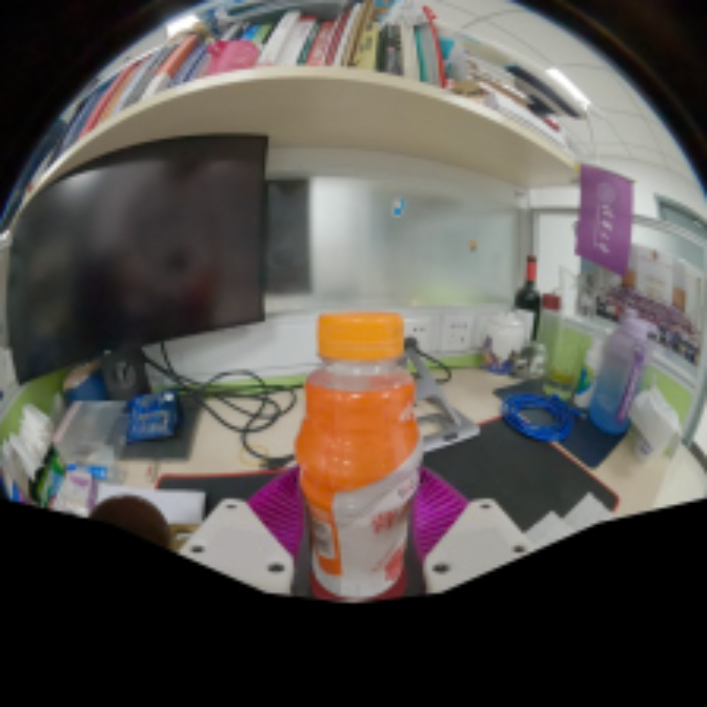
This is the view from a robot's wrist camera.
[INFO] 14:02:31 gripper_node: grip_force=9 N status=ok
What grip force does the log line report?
9 N
Depth order question: does the cluttered desk at (506, 475) come after the glossy paper-like label at (358, 500) going away from the camera? Answer yes or no.
yes
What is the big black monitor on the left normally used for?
It is normally used to display images and text from a computer.
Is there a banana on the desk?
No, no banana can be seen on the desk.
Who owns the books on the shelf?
Can't tell from the photo.
